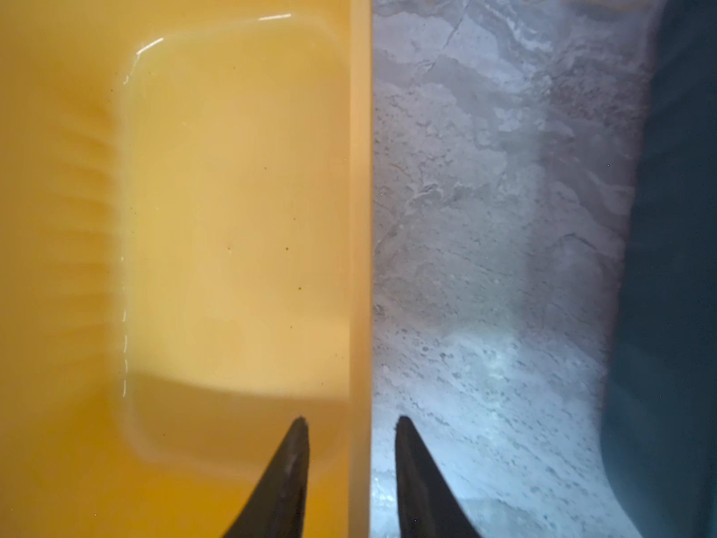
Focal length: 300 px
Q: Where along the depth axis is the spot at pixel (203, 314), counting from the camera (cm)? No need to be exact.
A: 16 centimetres.
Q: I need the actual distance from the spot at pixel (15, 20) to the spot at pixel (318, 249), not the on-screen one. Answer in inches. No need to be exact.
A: 6 inches.
